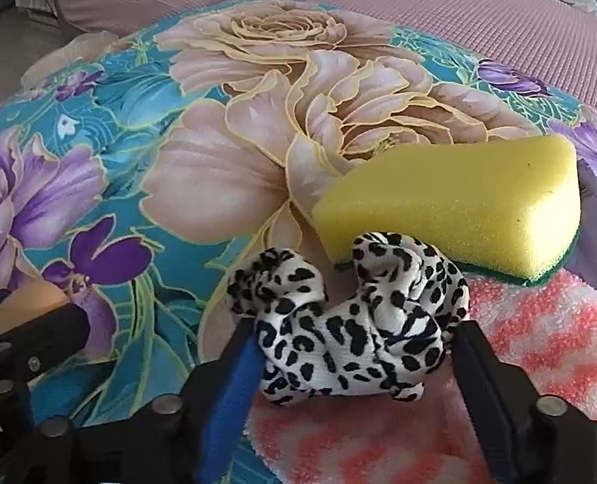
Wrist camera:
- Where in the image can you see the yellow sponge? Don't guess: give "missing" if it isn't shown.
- (453, 211)
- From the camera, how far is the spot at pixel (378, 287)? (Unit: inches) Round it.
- roughly 4 inches
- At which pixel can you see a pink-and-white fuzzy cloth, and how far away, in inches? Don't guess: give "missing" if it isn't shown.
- (558, 348), 4 inches
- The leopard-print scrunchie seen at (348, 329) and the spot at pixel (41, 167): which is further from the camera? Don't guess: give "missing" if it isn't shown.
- the spot at pixel (41, 167)
